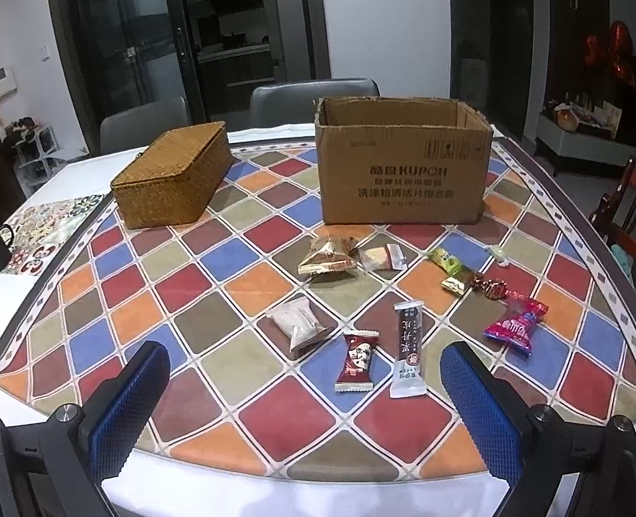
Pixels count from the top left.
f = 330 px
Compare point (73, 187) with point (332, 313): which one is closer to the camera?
Point (332, 313).

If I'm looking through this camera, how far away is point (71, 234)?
21.4 inches.

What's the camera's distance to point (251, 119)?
33.7 inches.

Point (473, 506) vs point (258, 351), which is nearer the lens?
Point (473, 506).

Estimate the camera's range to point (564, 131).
67.1 inches.

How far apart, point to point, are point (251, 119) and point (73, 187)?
22.3 inches.

